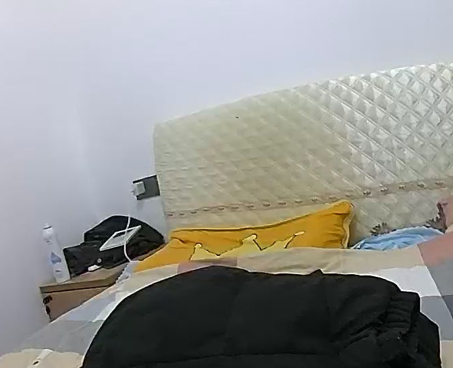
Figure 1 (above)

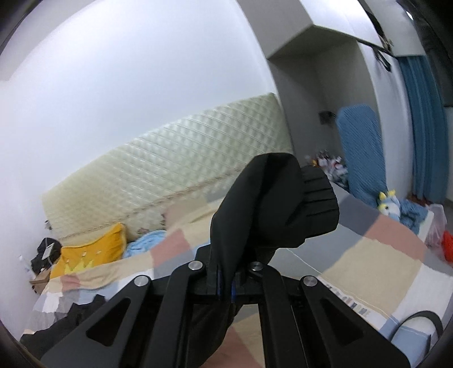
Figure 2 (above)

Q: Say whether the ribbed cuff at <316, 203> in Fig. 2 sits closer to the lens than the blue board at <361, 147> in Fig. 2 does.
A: Yes
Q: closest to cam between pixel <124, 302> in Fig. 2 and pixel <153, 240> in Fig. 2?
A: pixel <124, 302> in Fig. 2
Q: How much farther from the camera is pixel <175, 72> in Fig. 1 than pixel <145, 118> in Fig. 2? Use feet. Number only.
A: 2.4
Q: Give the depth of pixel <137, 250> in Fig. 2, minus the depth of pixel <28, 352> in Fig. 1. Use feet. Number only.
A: -0.4
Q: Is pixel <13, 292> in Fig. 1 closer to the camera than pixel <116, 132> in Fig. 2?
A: No
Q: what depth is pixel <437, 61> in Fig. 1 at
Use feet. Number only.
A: 3.7
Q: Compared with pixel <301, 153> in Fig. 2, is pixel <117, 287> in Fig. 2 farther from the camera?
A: No
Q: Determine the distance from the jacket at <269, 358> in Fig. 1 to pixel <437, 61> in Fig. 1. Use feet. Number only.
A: 3.6
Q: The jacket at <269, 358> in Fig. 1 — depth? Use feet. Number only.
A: 1.3
